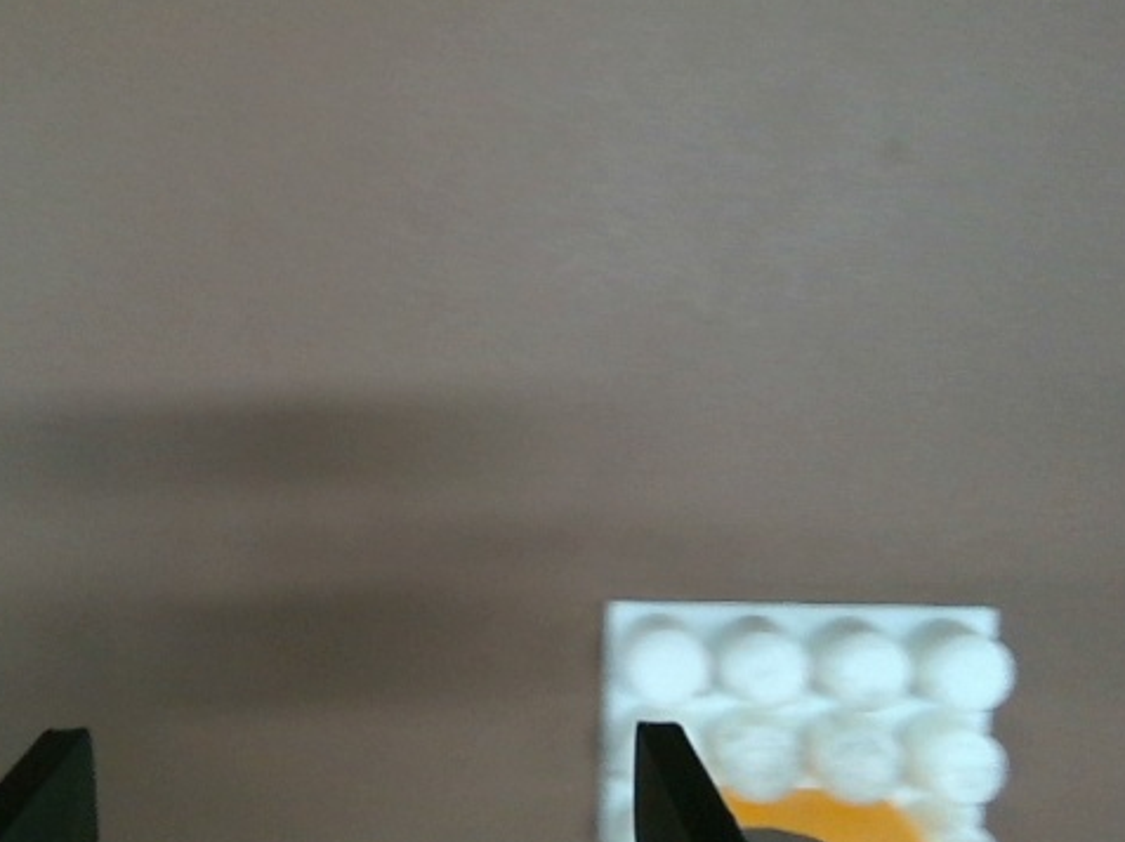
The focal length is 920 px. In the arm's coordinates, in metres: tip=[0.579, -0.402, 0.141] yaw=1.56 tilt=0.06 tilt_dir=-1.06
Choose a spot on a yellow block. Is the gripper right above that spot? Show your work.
Yellow block: at (878, 840)
Spot straight below the gripper: (420, 526)
Error right in the picture ≈ 0.146 m
Error up in the picture ≈ -0.095 m
Picture right, in the arm's axes = (cos(yaw), sin(yaw)) = (cos(1.56), sin(1.56)) = (0.011, 1.000)
Picture up, in the arm's axes = (-sin(yaw), cos(yaw)) = (-1.000, 0.011)
Move = error right × picture right + error up × picture up = 0.146 × (0.011, 1.000) + (-0.095) × (-1.000, 0.011) = (0.097, 0.145) m
New position = tip + move = (0.579, -0.402) + (0.097, 0.145) = (0.676, -0.257) m
Distance to move = √(0.097² + 0.145²) = 0.174 m
Lined up (within 0.02 m)? 0.174 ≥ 0.02, so no
